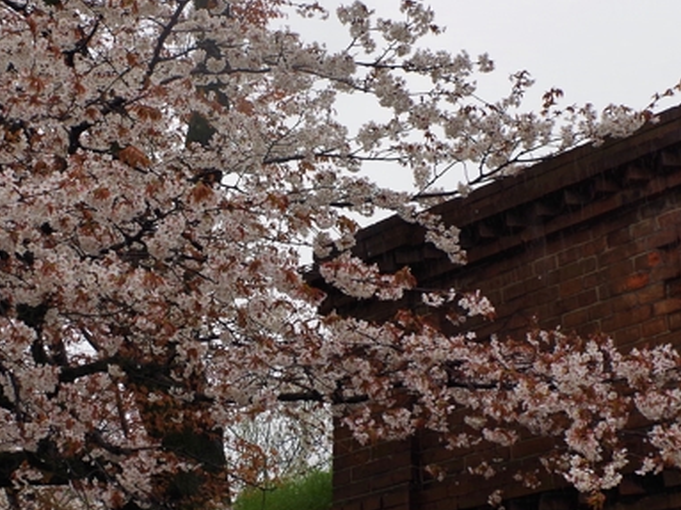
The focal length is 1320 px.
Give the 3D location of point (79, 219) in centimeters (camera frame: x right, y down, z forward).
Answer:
(-137, -19, 688)

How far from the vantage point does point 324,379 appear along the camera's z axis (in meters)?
7.94

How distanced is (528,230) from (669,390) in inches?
57.5

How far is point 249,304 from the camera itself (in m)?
7.34

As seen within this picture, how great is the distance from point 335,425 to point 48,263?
7.99 ft

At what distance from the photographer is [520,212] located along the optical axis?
7.84 meters

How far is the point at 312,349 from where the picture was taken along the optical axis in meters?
7.81

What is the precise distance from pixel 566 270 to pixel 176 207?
222 cm

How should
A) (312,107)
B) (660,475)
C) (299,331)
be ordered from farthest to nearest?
(312,107), (299,331), (660,475)

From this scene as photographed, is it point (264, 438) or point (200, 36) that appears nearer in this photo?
point (200, 36)

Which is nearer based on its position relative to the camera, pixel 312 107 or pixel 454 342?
pixel 454 342

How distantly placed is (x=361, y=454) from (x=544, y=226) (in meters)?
1.80

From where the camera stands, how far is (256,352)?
25.8ft

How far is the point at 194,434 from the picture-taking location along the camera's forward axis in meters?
9.77

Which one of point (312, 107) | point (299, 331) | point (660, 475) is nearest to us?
point (660, 475)

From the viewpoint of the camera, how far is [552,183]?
760 cm

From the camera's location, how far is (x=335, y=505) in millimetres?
8113

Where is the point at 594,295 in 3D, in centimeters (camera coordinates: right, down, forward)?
(138, 22, 737)

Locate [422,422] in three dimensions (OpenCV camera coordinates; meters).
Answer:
(0.47, 0.96, 7.82)

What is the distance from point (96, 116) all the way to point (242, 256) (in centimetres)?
121

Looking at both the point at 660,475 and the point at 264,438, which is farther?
the point at 264,438

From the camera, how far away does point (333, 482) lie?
334 inches

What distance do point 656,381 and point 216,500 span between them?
2786 mm
